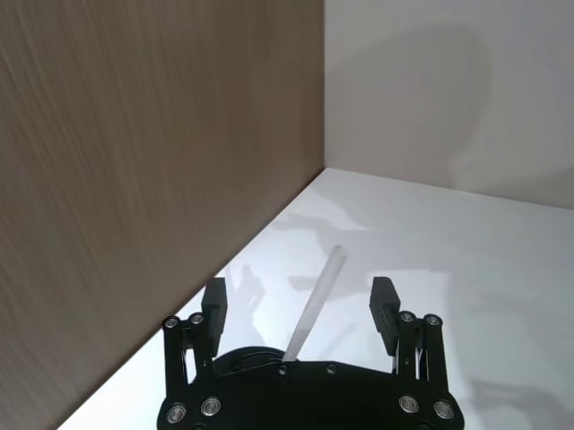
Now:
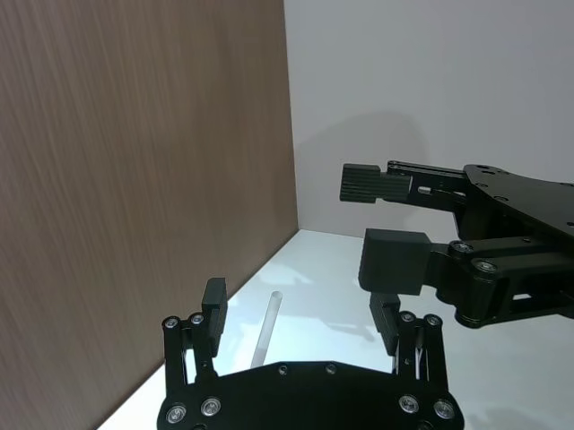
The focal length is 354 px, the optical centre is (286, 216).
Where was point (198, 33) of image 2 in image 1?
out of view
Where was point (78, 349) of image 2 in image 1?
[82, 296]
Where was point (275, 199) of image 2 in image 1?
[302, 132]
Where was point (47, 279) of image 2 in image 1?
[37, 215]
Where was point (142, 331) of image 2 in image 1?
[154, 276]
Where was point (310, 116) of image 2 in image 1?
[348, 32]
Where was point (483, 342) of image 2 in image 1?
[538, 303]
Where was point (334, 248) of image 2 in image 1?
[365, 190]
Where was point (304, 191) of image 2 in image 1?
[334, 124]
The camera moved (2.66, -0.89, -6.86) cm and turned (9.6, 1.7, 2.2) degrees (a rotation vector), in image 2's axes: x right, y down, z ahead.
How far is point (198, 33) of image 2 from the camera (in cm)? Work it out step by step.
Same point in image 1: out of view, so can't triangulate
Depth ≈ 43.9 cm
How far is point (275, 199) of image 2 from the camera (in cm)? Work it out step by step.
Same point in image 1: (302, 132)
Lens distortion: small
Corrected for the turn = (302, 132) rotated by (-9.6, -1.7, -2.2) degrees = (289, 193)
Shift in x = 289 - 275 = 14 px
Pixels from centre = 289 - 286 = 3 px
Depth = (focal length · move right - pixels from centre · move ahead) / shift = (354 · 2.66 - 3 · (-6.86)) / 14 = (941.64 - (-20.58)) / 14 = 962.22 / 14 = 68.7 cm
